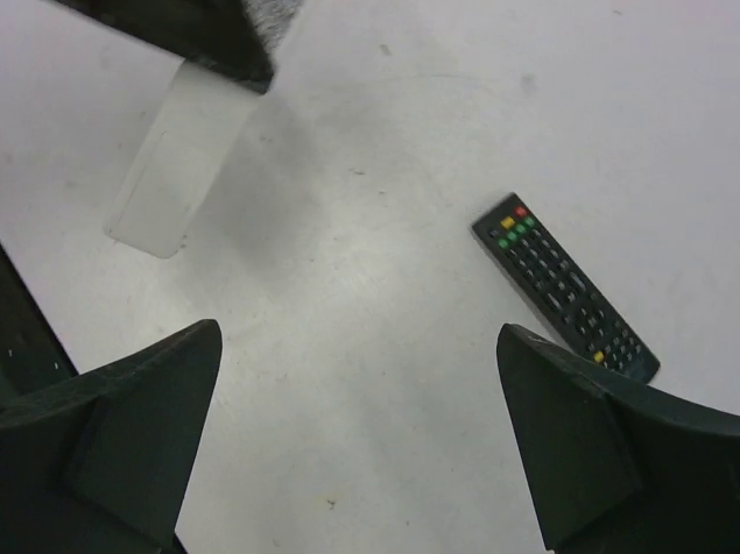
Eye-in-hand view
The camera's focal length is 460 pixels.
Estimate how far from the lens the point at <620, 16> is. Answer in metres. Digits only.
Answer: 0.418
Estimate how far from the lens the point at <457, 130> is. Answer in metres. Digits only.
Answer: 0.391
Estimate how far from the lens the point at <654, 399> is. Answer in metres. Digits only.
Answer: 0.085
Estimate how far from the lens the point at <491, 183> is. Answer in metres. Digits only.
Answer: 0.389
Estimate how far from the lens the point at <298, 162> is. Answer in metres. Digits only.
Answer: 0.375
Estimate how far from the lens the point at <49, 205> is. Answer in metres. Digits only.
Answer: 0.353
